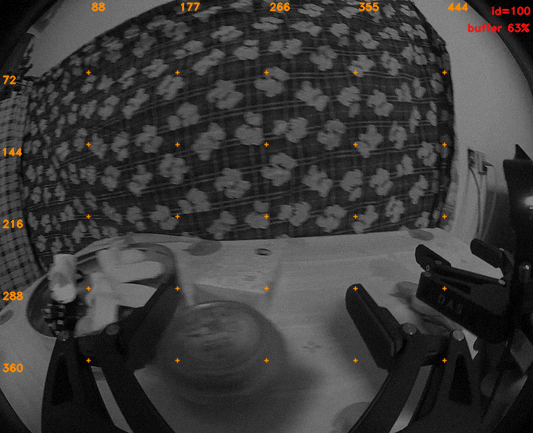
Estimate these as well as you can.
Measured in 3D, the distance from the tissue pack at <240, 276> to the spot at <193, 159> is 31 cm.
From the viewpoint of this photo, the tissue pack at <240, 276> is 24 cm away.
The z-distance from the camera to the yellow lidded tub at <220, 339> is 15 cm.
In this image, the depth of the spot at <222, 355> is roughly 13 cm.
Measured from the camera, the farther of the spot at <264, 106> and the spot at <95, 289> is the spot at <264, 106>.
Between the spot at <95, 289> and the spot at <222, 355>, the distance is 18 cm.
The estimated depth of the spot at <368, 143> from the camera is 42 cm.
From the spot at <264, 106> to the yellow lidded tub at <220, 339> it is 44 cm.
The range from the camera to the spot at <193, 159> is 43 cm.
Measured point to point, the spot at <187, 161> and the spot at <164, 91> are 19 cm apart.
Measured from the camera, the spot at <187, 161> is 43 cm away.
